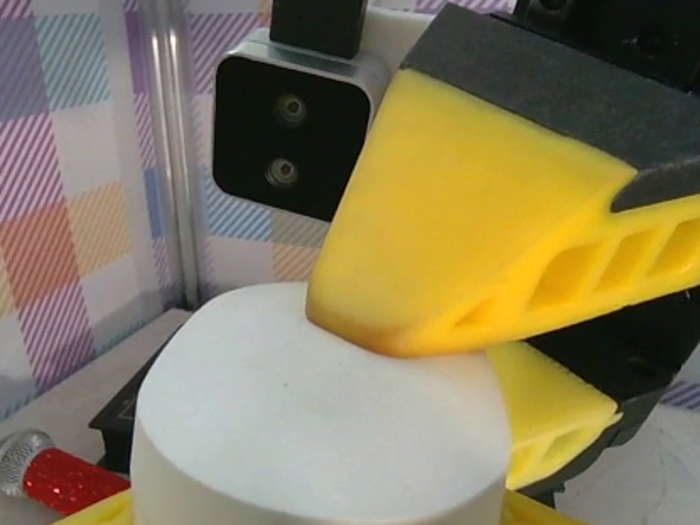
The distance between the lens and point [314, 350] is 0.08 m.
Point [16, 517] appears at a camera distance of 0.47 m.
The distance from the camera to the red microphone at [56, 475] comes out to 0.46 m.
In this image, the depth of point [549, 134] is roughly 0.08 m.
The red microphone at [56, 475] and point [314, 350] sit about 0.46 m from each other.
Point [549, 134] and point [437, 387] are 0.03 m apart.
